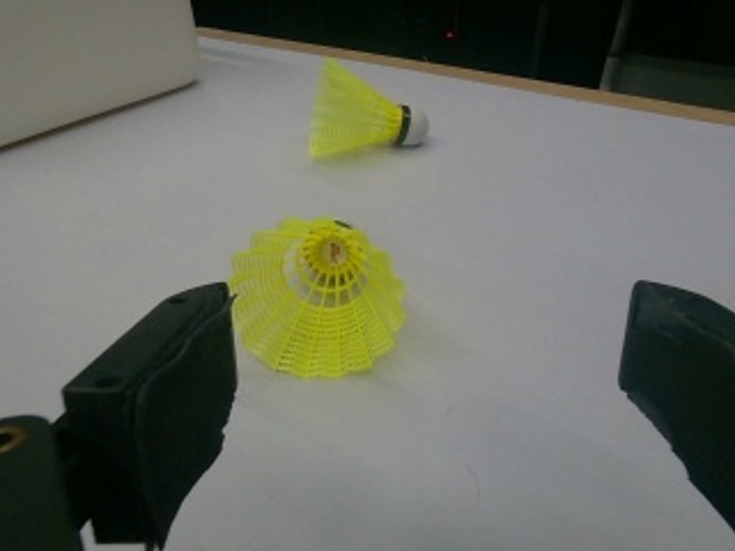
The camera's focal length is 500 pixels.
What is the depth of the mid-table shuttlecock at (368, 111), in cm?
34.1
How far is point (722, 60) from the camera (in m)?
1.344
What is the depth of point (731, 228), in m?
0.271
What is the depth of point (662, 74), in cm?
143.6
